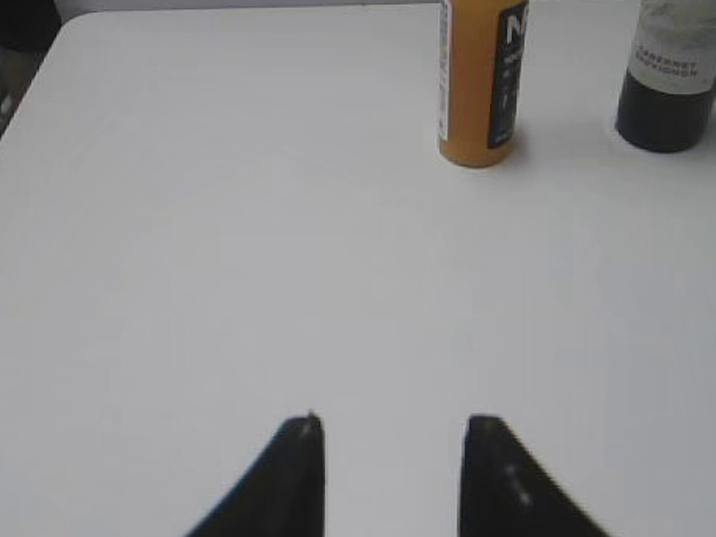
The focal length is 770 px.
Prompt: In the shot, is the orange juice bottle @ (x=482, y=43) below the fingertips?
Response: no

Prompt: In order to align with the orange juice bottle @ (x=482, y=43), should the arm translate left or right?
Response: right

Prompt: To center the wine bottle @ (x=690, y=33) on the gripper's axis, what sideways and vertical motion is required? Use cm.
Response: 17.6 right / 4.4 up

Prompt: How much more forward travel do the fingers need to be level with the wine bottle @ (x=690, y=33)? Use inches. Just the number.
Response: 14.4

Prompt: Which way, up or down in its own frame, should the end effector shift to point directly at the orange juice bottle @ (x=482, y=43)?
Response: up

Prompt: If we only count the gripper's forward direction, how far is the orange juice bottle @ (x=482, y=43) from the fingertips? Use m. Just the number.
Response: 0.362

